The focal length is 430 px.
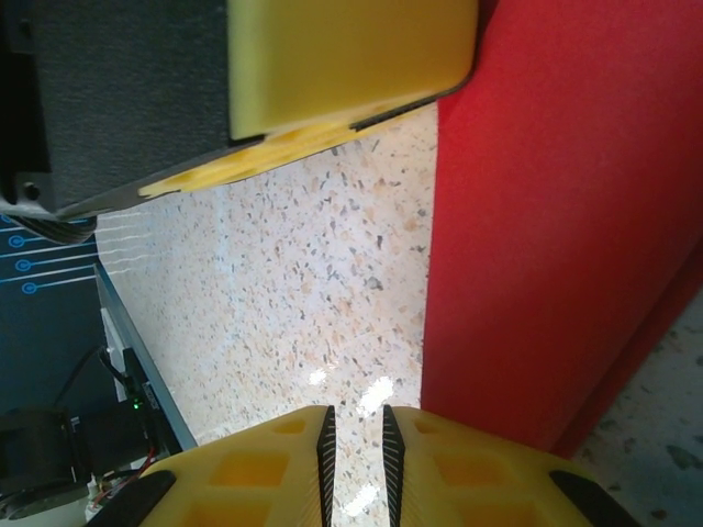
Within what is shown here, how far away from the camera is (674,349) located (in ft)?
0.203

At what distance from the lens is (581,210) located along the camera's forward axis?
6.9cm

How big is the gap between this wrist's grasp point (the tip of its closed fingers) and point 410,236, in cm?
4.4

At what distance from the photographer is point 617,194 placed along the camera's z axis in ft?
0.212

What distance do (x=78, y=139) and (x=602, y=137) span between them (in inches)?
3.07

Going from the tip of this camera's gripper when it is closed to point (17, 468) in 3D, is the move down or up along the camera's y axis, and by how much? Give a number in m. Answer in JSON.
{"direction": "down", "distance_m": 0.130}

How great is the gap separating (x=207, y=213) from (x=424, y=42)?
16.5 centimetres

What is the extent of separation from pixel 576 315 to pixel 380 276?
0.050 meters

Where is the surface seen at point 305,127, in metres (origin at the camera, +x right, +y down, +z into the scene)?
(-0.007, -0.020, 0.062)

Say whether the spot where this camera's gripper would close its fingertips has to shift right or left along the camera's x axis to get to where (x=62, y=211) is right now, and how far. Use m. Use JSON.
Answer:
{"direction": "left", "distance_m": 0.048}

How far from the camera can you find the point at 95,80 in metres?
0.059

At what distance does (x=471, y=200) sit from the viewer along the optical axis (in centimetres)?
8.4

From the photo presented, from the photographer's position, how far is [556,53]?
66mm

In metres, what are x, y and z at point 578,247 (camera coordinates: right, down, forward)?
(0.037, -0.003, 0.071)

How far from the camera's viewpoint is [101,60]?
2.27 inches

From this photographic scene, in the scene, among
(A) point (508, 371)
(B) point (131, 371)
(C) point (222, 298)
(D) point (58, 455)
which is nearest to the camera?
(A) point (508, 371)

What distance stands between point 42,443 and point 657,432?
1.508ft

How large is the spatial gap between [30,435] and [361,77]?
454 mm

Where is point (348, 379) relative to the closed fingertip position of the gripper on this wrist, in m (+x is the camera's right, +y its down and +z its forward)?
(-0.003, 0.000, 0.042)

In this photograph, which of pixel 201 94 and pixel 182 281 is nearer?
pixel 201 94

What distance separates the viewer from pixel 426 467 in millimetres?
64

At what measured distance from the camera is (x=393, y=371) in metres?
0.116

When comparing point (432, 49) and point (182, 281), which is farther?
point (182, 281)

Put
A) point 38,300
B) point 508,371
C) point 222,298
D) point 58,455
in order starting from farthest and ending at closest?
1. point 38,300
2. point 58,455
3. point 222,298
4. point 508,371

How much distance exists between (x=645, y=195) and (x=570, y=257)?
0.048ft

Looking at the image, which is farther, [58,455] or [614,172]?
[58,455]

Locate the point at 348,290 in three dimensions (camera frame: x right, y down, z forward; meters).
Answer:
(-0.001, 0.007, 0.125)
